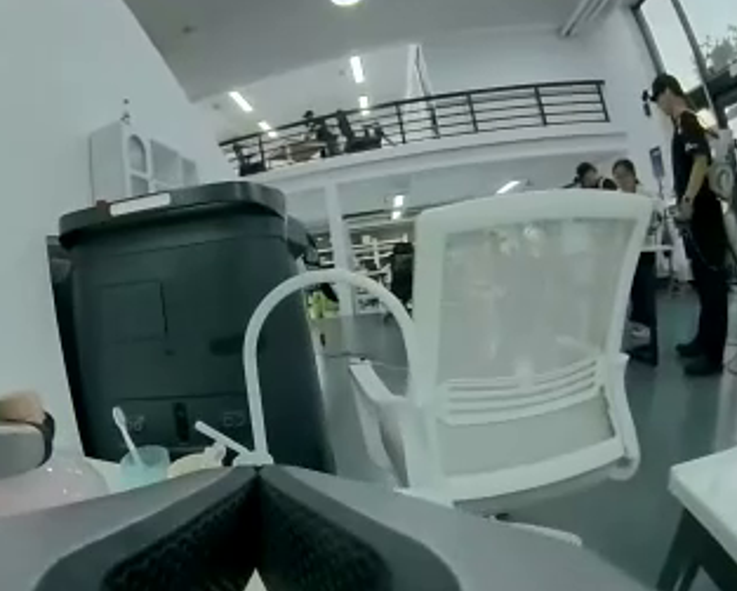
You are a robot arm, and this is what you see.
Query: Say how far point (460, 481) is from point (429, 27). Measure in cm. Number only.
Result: 644.1
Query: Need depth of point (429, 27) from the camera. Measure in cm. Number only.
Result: 503.7
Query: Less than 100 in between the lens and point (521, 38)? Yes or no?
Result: No
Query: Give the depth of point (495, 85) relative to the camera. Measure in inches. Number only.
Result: 209.8
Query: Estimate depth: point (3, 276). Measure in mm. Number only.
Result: 422
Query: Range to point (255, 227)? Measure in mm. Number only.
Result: 682
